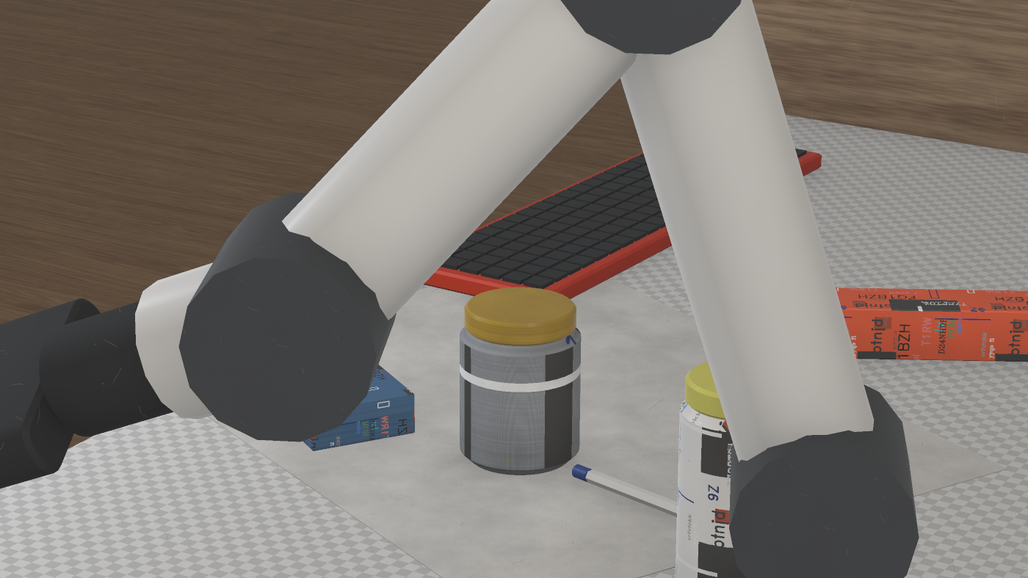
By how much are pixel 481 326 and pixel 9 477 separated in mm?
393

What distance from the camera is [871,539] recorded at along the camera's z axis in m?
1.34

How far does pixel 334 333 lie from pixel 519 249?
78.5 centimetres

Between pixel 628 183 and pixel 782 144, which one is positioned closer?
pixel 782 144

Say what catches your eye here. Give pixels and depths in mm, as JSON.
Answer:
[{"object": "jar", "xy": [520, 381], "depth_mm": 1653}]

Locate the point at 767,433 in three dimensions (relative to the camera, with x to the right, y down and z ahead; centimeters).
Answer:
(12.7, 7.3, 134.7)

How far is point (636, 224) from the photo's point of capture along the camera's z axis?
2103 mm

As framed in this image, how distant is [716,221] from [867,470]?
14.6 centimetres

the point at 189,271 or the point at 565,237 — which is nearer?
the point at 189,271

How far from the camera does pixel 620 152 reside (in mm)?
5142

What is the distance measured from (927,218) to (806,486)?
0.87m

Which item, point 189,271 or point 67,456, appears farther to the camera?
point 67,456

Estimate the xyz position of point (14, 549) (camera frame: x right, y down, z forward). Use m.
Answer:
(-0.293, 0.153, 1.578)

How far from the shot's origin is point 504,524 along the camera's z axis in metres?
1.61

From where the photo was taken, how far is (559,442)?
1677 millimetres

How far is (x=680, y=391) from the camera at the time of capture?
1.81 metres

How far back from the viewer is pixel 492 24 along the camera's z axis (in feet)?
4.20

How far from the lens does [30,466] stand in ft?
4.39
